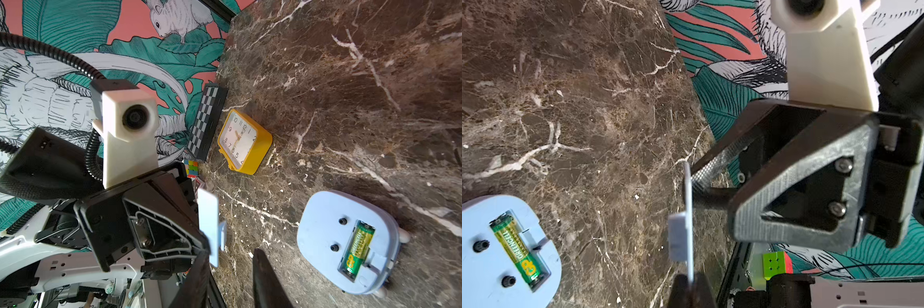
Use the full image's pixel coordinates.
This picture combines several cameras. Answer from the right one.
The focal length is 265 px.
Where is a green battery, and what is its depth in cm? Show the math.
Location: (517, 254)
Endpoints: (499, 216), (540, 283)
Size in pixels = √((540 - 499)² + (283 - 216)²) = 79 px
Actual size ≈ 5.7 cm
Distance = focal length × actual size / size in pixels = 265 × 5.7 / 79 = 19.1 cm
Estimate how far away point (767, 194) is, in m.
0.108
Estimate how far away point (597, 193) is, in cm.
31.0
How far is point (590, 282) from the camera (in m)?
0.272
